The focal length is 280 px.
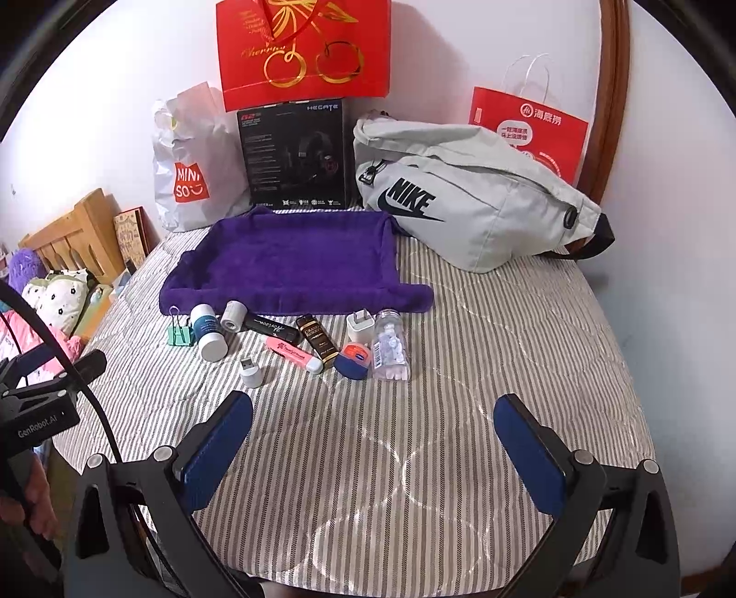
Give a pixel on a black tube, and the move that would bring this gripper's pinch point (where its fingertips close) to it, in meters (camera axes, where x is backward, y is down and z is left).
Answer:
[274, 327], offset (-0.200, -0.019, 0.122)

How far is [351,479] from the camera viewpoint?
0.729ft

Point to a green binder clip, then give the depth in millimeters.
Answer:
(180, 335), 316 millimeters

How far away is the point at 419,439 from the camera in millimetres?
249

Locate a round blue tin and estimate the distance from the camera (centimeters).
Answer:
(353,360), 28.9 centimeters

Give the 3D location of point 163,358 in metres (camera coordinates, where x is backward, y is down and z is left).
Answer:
(-0.302, 0.062, 0.285)

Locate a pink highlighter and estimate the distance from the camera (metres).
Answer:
(293, 354), 0.302 metres

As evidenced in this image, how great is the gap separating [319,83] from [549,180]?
394mm

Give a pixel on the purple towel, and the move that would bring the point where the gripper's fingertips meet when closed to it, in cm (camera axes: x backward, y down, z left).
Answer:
[295,258], offset (-30.4, -12.3, 12.7)

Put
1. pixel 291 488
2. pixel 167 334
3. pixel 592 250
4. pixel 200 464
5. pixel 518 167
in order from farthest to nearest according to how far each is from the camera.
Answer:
pixel 592 250 > pixel 167 334 > pixel 518 167 > pixel 291 488 > pixel 200 464

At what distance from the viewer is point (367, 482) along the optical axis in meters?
0.220

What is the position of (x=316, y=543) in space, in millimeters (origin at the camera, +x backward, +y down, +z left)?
(-178, 197, 49)

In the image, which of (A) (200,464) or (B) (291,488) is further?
(B) (291,488)

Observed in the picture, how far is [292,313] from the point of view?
0.351 metres

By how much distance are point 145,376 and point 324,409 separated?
0.256m

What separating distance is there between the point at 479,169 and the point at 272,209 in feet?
1.407

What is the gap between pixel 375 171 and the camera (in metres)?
0.470

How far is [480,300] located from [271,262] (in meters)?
0.323

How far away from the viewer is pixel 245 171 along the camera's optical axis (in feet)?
1.651

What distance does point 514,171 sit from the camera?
289 millimetres

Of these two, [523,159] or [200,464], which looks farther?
[523,159]

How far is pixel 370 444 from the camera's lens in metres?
0.246

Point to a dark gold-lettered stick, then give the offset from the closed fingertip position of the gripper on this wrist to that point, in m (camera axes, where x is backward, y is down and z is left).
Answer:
(318, 343), offset (-0.188, -0.002, 0.065)
